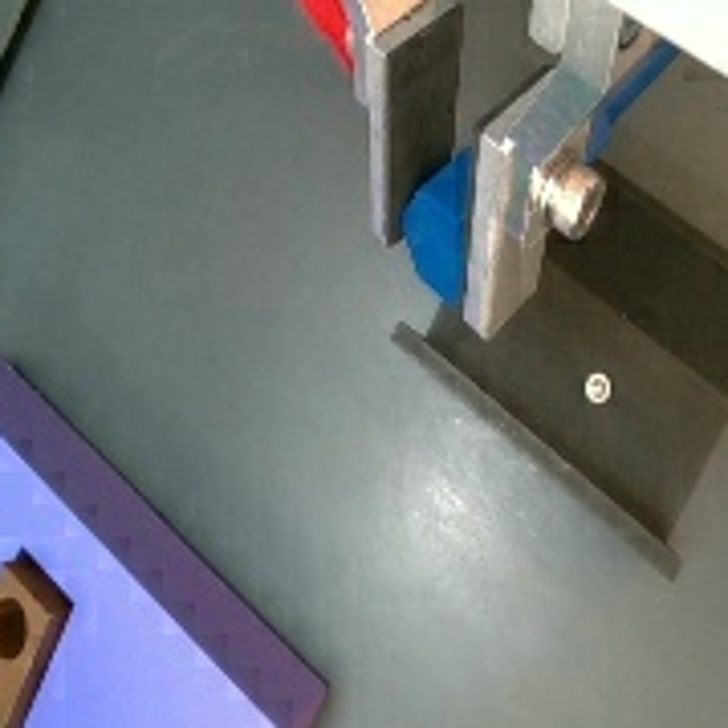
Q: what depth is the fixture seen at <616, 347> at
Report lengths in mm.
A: Roughly 260 mm.
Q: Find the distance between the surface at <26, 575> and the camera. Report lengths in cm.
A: I'd estimate 27.8 cm.
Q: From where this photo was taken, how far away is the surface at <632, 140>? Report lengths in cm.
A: It's about 27.1 cm away.
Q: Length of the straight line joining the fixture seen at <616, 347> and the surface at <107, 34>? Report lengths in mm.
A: Estimated: 296 mm.
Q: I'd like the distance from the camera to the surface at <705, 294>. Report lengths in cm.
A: Roughly 23.1 cm.
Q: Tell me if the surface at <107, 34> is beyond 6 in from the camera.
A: yes
